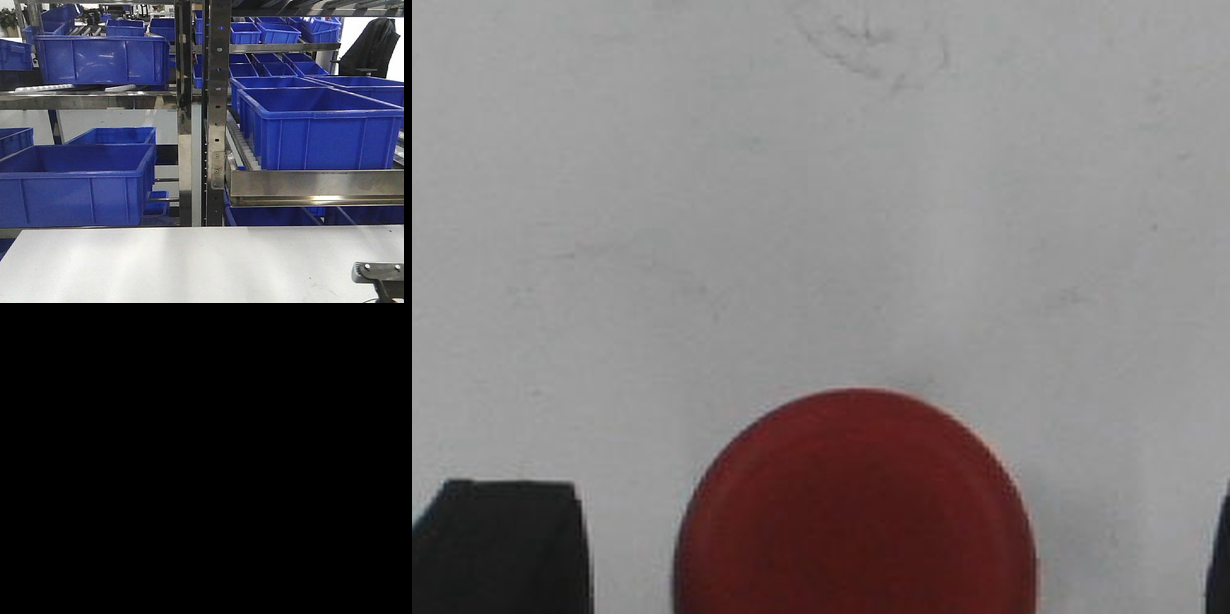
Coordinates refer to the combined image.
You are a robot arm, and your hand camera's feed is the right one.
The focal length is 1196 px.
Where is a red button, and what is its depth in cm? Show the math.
Pixel: (860, 580)
Edge pixels: (673, 583), (1037, 583)
Size in pixels = 1037 - 673 = 364 px
True size ≈ 4.4 cm
Depth = focal length * true size / size in pixels = 1196 * 4.4 / 364 = 14.5 cm
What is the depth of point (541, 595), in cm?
10.1
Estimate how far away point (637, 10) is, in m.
0.221
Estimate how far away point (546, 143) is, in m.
0.213
